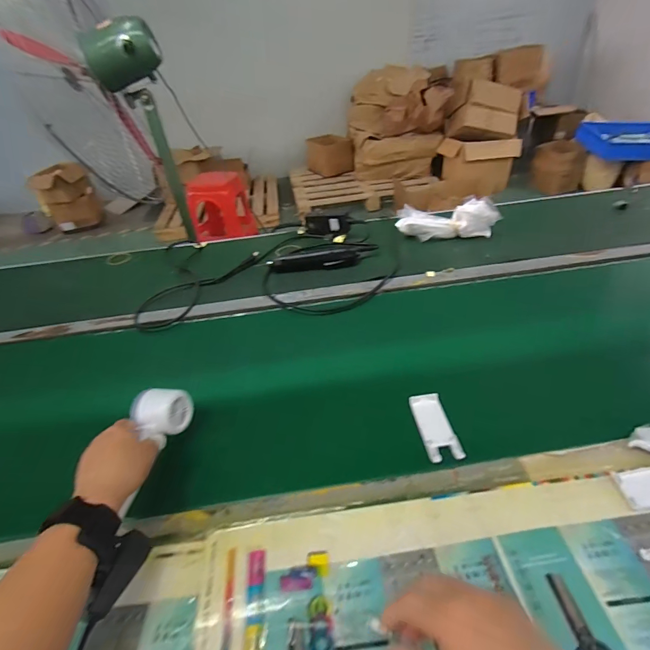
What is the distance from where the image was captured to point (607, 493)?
1.376 feet

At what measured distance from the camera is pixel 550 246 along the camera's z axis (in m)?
1.114

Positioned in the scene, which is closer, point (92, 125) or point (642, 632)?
point (642, 632)

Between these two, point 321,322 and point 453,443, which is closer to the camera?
point 453,443

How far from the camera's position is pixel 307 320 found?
722 millimetres

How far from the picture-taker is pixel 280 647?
1.110 feet

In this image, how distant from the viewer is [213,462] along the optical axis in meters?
0.620

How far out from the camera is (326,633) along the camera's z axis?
0.346 m

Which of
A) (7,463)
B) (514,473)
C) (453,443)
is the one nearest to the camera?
(514,473)

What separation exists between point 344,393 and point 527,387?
34.2cm

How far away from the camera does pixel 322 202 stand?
282.8 centimetres

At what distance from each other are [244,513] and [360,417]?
1.217 feet

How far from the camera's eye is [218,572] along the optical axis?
0.387m

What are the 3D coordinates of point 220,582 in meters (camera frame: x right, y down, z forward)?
(-0.104, 0.254, 0.380)

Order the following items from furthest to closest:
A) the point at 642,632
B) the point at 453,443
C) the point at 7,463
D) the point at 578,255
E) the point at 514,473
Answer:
the point at 7,463
the point at 578,255
the point at 453,443
the point at 514,473
the point at 642,632

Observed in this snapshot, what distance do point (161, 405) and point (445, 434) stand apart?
367 millimetres

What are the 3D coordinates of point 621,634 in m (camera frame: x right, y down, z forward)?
(0.249, 0.260, 0.323)

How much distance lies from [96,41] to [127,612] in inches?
52.08

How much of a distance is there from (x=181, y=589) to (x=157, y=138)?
1.290 meters

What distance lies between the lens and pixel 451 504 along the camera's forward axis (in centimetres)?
41.7

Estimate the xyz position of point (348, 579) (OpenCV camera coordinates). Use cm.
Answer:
(2.3, 25.1, 37.9)

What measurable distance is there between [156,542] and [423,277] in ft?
2.109

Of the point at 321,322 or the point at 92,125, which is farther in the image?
the point at 92,125
